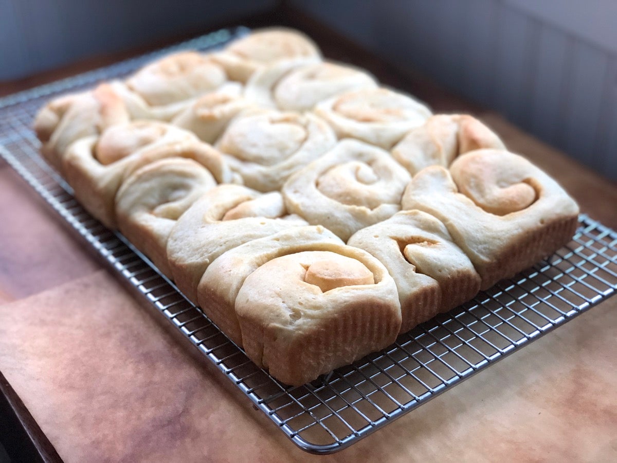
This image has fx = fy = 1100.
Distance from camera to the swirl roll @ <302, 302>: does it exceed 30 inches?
no
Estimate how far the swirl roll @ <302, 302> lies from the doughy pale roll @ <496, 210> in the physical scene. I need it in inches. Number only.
5.3
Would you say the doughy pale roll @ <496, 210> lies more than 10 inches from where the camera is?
yes
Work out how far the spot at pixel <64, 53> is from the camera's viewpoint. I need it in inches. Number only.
35.1
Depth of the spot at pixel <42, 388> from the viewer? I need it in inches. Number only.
22.1
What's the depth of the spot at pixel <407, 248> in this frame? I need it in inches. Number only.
22.5
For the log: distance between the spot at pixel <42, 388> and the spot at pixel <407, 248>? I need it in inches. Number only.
7.9
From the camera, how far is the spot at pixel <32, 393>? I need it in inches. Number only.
22.0
